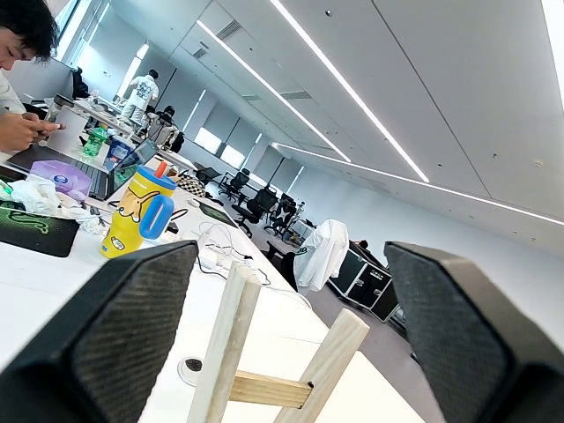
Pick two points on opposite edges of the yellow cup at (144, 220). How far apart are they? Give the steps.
Physical size ≈ 10.8 cm
Endpoints: (118, 207), (163, 230)
Size in pixels = √((163 − 118)² + (230 − 207)²) = 51 px
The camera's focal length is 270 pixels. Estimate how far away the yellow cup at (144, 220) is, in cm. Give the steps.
Depth = focal length × physical size ÷ size in pixels = 270 × 10.8 ÷ 51 = 57.2 cm
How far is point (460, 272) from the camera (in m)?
0.063
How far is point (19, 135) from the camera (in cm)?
75.3
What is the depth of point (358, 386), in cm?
67.2
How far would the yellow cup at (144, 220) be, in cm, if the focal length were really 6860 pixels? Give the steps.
Depth = focal length × physical size ÷ size in pixels = 6860 × 10.8 ÷ 51 = 1452.7 cm
